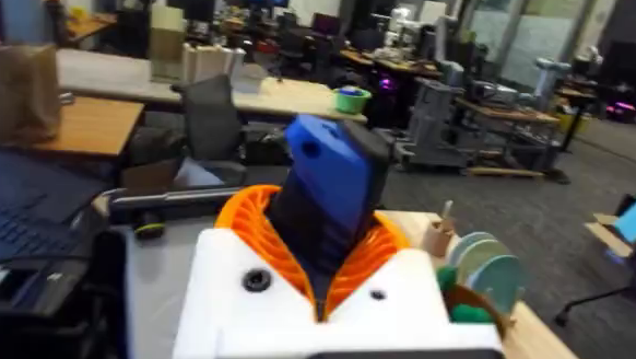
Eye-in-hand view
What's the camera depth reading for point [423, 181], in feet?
12.6 ft
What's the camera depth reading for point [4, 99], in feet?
3.8 ft
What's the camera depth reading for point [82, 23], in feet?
13.8 ft
